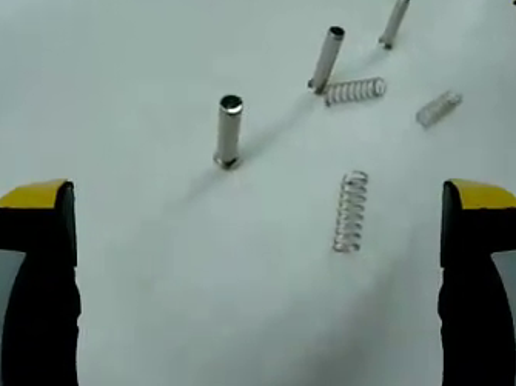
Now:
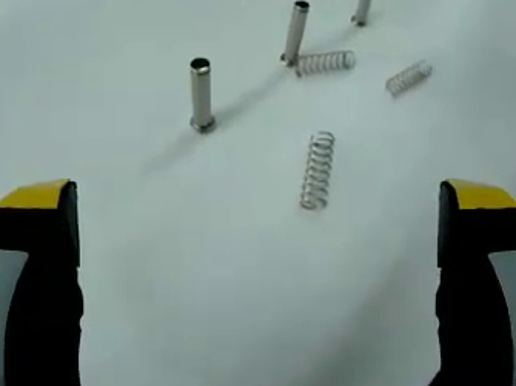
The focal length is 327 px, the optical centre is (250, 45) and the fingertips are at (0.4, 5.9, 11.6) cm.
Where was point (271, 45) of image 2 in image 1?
[297, 69]
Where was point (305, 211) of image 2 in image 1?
[337, 254]
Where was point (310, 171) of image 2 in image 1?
[343, 213]
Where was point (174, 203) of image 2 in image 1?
[198, 247]
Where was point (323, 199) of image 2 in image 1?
[357, 243]
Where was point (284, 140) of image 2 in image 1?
[314, 176]
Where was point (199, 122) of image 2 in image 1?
[223, 157]
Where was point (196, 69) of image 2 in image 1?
[226, 109]
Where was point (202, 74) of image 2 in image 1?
[233, 114]
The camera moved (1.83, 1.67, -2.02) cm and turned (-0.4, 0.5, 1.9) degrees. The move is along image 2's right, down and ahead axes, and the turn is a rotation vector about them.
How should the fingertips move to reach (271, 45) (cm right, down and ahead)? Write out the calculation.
In image 1: (297, 69)
Lens distortion: small
With the camera's turn undone = (297, 69) rotated by (0.4, -0.5, -1.9) degrees = (295, 65)
Parallax in x = 295 − 271 = 24 px
Pixels from centre = 295 − 250 = 45 px
Depth = (focal length × move right − pixels from centre × move ahead) ÷ parallax = (327 × 1.83 − 45 × (-2.02)) ÷ 24 = (598.41 − (-90.9)) ÷ 24 = 689.31 ÷ 24 = 28.7 cm
Right of the camera = (x − centre x) × depth ÷ focal length = (271 − 250) × 28.7 ÷ 327 = 1.8 cm
Down from the camera = (y − centre y) × depth ÷ focal length = (45 − 45) × 28.7 ÷ 327 = 0.0 cm
From the fingertips = (right, down, depth) − fingertips = (1.8, 0.0, 28.7) − (0.4, 5.9, 11.6) = (1.4, -5.9, 17.1) cm
If I closed now, would that point be between the fingertips? no
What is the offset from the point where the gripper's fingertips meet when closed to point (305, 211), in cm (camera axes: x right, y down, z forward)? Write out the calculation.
In image 1: (337, 254)
Lens distortion: too large to triangulate
Depth ≈ 17.4 cm
Right of the camera ≈ 3.3 cm
Down from the camera ≈ 9.8 cm
From the fingertips = (right, down, depth) − fingertips = (3.3, 9.8, 17.4) − (0.4, 5.9, 11.6) = (2.9, 3.9, 5.8) cm
If I closed now, would that point be between the fingertips? no
